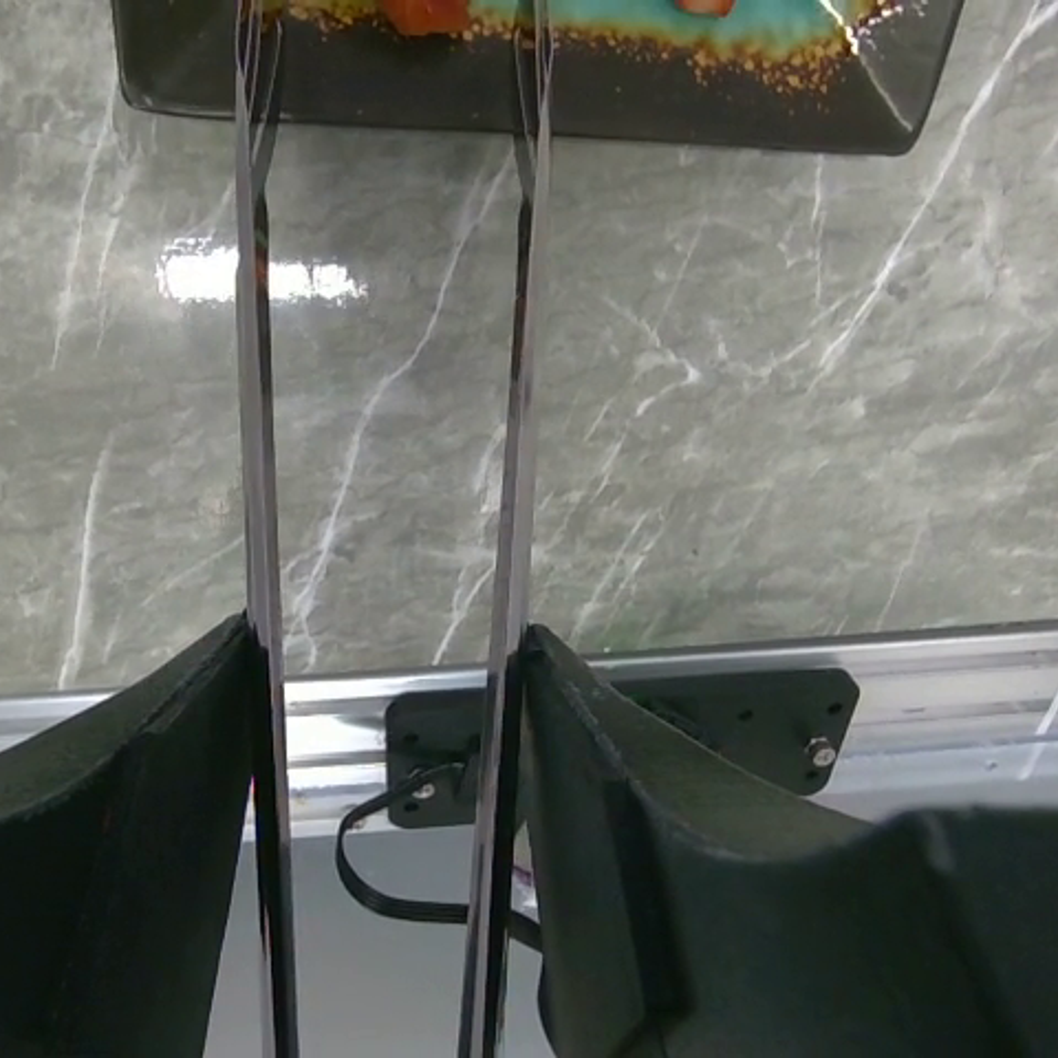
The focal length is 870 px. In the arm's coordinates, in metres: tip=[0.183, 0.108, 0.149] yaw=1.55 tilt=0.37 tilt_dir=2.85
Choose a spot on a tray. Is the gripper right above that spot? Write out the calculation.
Tray: pixel (715, 106)
Where the gripper would land: (363, 362)
Gap right in the picture ≈ 0.093 m
Gap up in the picture ≈ 0.076 m
Picture right, in the arm's axes = (cos(yaw), sin(yaw)) = (cos(1.55), sin(1.55)) = (0.021, 1.000)
Picture up, in the arm's axes = (-sin(yaw), cos(yaw)) = (-1.000, 0.021)
Move = gap right * picture right + gap up * picture up = 0.093 * (0.021, 1.000) + 0.076 * (-1.000, 0.021) = (-0.074, 0.095) m
New position = tip + move = (0.183, 0.108) + (-0.074, 0.095) = (0.109, 0.203) m
Length of the move = sqrt((-0.074)^2 + 0.095^2) = 0.120 m
Lined up (within 0.02 m)? 0.120 >= 0.02, so no
